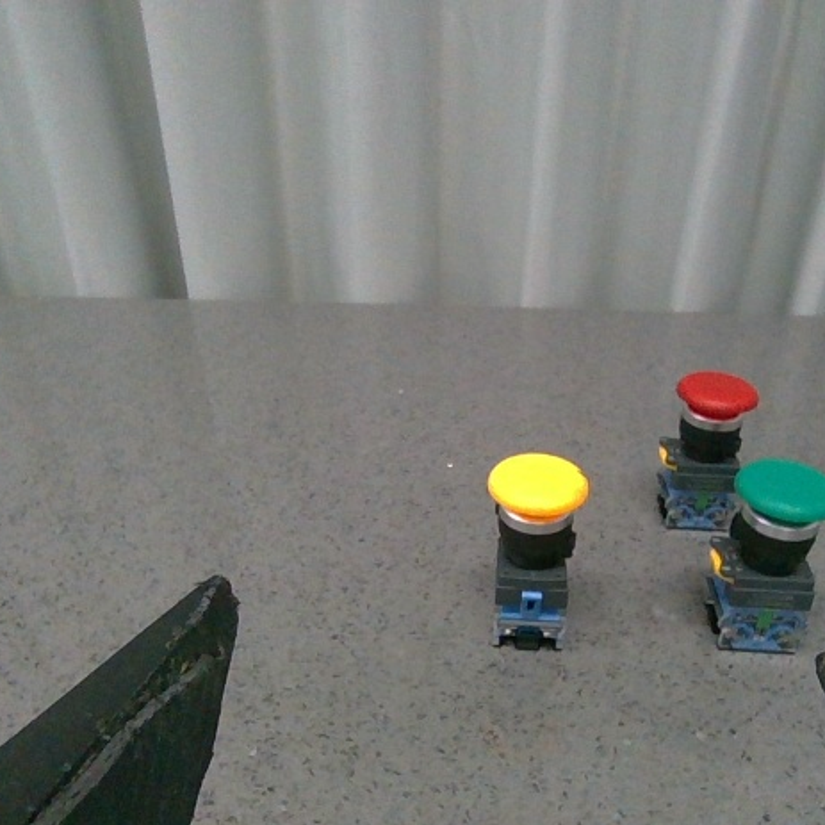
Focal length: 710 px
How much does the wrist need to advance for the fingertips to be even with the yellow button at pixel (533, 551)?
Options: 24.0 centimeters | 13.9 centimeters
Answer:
13.9 centimeters
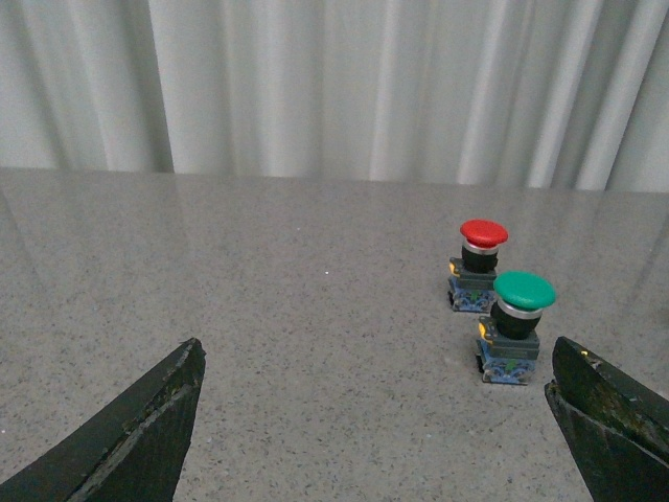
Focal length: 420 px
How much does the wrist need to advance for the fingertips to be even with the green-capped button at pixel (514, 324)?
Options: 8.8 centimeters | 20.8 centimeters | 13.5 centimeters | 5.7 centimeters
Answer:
13.5 centimeters
